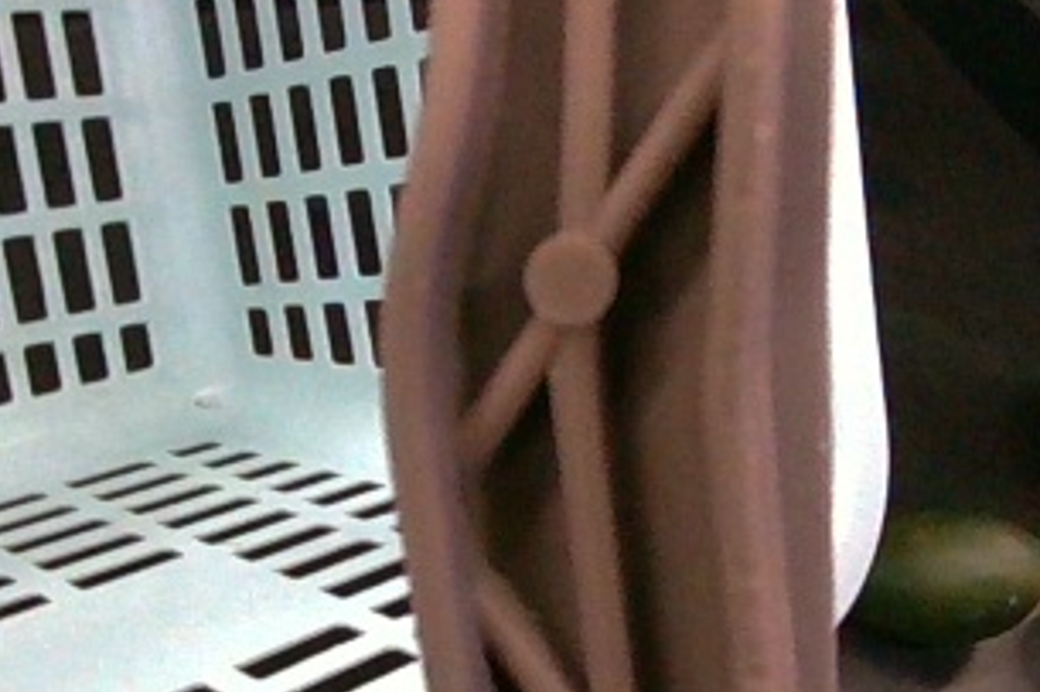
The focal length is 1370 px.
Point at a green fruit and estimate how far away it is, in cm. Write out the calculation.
Pixel: (959, 581)
Edges: (949, 513), (949, 645)
Size in pixels = 645 − 513 = 132 px
Actual size ≈ 5.9 cm
Depth = focal length × actual size ÷ size in pixels = 1370 × 5.9 ÷ 132 = 61.2 cm
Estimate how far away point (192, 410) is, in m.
0.367
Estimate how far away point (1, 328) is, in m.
0.344
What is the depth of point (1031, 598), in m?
0.602
